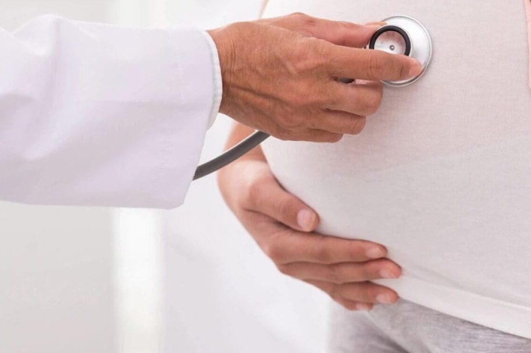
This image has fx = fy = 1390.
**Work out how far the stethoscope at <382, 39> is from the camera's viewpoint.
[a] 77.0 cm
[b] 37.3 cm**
a

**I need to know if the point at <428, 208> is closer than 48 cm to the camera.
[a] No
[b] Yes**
a

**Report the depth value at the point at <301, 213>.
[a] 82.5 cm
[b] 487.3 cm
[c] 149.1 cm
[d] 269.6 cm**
a

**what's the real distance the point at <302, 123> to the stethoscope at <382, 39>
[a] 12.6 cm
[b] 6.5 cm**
b

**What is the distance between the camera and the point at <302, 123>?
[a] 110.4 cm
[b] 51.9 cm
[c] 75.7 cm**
c

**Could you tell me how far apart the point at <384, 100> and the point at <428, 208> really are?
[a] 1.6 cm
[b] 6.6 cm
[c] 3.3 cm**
b

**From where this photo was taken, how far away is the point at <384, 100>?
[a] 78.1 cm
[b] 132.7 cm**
a

